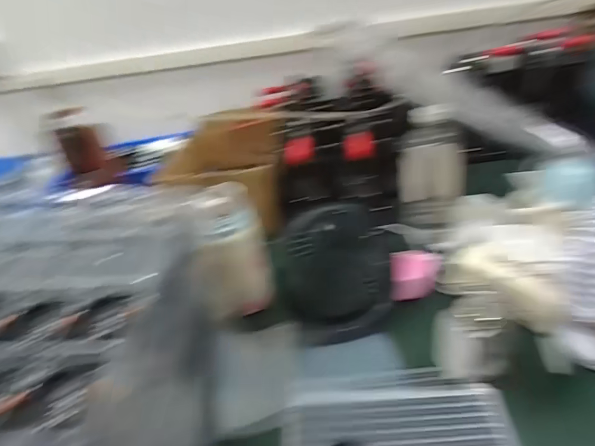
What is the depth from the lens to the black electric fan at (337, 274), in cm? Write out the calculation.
Edges: (336, 202), (336, 343)
Physical span across the line of sight ≈ 18.6 cm
Span in the image = 343 - 202 = 141 px
Focal length ≈ 390 px
Distance from the camera = focal length × physical span / span in the image = 390 × 18.6 / 141 = 51.4 cm
